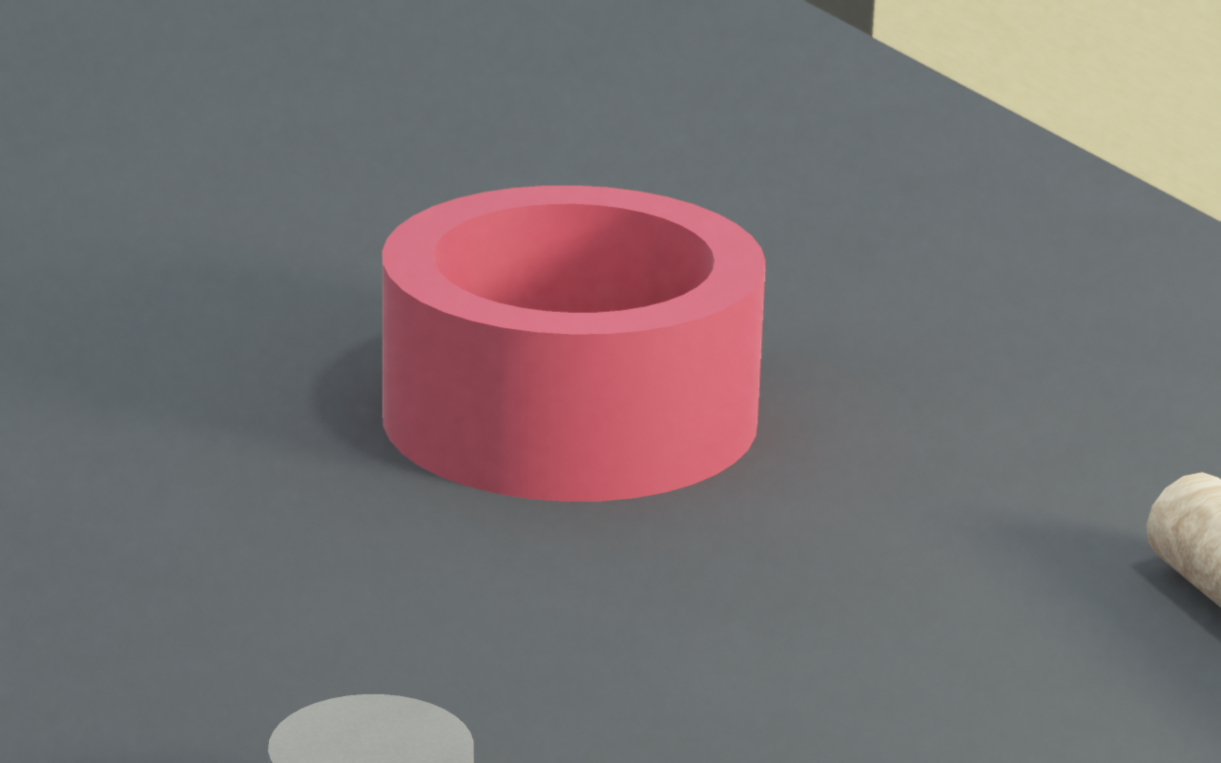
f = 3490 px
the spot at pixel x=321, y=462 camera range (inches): 37
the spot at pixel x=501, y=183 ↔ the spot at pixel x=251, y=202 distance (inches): 3
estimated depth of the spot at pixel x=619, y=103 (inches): 47
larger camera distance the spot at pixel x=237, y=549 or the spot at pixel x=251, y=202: spot at pixel x=251, y=202
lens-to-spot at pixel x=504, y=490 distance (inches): 36
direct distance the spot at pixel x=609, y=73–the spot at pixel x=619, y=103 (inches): 1
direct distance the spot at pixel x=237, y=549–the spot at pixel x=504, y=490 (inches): 3
